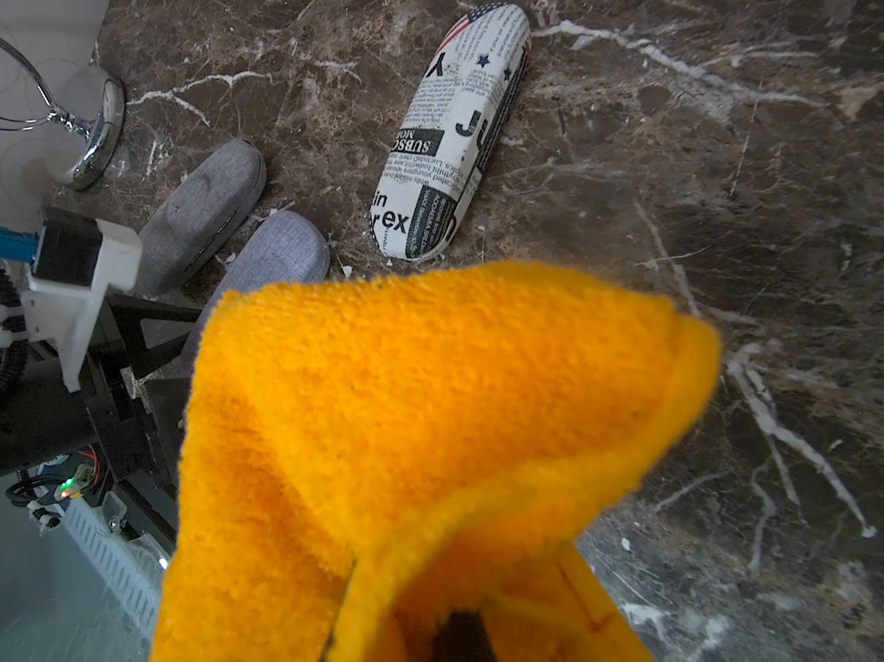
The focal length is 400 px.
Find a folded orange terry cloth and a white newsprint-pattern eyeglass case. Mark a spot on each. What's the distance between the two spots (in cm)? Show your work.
Folded orange terry cloth: pixel (425, 412), depth ~ 6.9 cm
White newsprint-pattern eyeglass case: pixel (454, 137), depth ~ 23.8 cm
Gap across the image ~ 12.5 cm
Depth gap = 23.8 - 6.9 = 16.9 cm
Distance = sqrt(gap across the image**2 + depth gap**2) = sqrt(12.5**2 + 16.9**2) = 21.0 cm
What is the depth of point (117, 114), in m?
0.480
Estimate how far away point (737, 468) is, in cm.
19.1
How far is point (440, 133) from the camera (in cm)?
24.2
